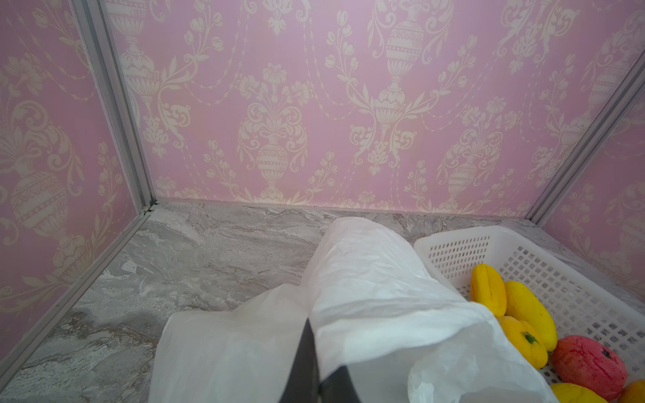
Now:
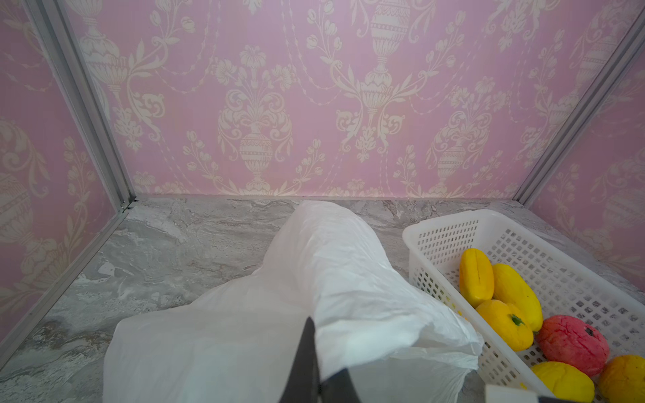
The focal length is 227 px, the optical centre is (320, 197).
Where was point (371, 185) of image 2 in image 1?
[382, 198]
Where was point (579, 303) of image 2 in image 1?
[596, 325]
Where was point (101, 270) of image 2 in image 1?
[124, 267]
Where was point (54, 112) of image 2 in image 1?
[93, 118]
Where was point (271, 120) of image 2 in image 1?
[288, 132]
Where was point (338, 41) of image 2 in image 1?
[355, 61]
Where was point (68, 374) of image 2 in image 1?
[92, 363]
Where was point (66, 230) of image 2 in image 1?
[94, 228]
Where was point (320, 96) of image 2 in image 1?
[336, 111]
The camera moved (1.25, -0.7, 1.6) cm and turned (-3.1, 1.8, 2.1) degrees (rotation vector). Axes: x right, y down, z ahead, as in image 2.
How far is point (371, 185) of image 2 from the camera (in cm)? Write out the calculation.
In image 1: (382, 198)
Lens distortion: small
Without the rotation = (382, 198) rotated by (3.1, -1.8, -2.1) degrees = (374, 184)
Shift in x = 374 - 371 = 3 px, too small to triangulate
Estimated depth ≈ 67.3 cm
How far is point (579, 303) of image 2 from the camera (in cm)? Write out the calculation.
In image 1: (596, 325)
Lens distortion: small, but non-square pixels can throw off triangulation
Estimated depth ≈ 36.1 cm
